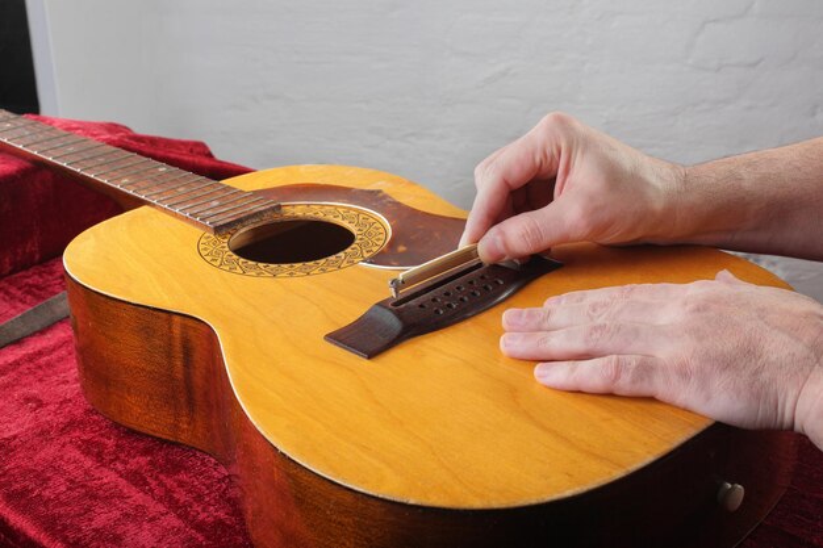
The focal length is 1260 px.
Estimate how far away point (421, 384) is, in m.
0.751
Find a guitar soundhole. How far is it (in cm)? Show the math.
Location: (291, 241)
Edge pixels: (229, 245), (354, 237)
Size in pixels = √((354 - 229)² + (245 - 237)²) = 125 px
Physical size ≈ 10.2 cm
Distance from the camera = focal length · physical size / size in pixels = 1260 · 10.2 / 125 = 102.8 cm
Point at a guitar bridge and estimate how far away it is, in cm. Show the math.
Location: (435, 305)
Edge pixels: (330, 342), (554, 260)
Size in pixels = √((554 - 330)² + (342 - 260)²) = 239 px
Physical size ≈ 15.8 cm
Distance from the camera = focal length · physical size / size in pixels = 1260 · 15.8 / 239 = 83.3 cm
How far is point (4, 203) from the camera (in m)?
1.091
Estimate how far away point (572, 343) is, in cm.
75.7
